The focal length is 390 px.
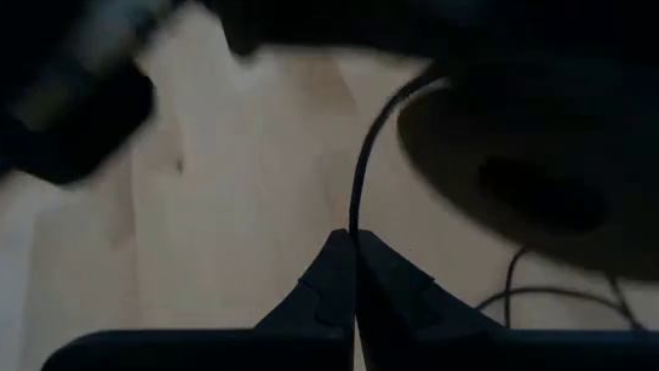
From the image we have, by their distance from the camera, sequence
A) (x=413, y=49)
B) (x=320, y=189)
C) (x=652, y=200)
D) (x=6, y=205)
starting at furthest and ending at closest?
(x=6, y=205) > (x=320, y=189) > (x=413, y=49) > (x=652, y=200)

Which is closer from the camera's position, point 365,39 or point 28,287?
point 365,39

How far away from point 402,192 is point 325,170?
51 mm

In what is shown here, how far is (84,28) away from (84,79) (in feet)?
0.035

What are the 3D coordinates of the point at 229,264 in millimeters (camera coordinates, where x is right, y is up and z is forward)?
(-60, -47, 233)

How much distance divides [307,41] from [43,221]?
27.7 centimetres

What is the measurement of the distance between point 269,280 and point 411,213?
88 millimetres

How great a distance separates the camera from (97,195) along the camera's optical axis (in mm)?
283

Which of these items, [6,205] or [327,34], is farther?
[6,205]

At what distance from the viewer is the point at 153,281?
0.787 ft

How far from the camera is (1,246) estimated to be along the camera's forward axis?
0.282m

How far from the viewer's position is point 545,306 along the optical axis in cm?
18.7

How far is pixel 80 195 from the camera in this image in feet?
0.943

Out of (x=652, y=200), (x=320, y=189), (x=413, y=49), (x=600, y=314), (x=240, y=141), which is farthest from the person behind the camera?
(x=240, y=141)

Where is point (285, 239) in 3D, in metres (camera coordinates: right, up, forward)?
(-0.026, -0.032, 0.233)

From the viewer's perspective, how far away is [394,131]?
0.824 ft

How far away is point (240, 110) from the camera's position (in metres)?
0.290

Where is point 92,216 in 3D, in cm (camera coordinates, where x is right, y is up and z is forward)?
(-17.1, -2.2, 27.6)

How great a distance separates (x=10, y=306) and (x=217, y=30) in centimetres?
26.1

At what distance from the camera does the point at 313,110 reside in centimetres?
27.5

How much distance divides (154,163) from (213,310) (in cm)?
12.6

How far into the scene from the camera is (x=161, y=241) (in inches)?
9.93

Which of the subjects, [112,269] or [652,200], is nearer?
[652,200]
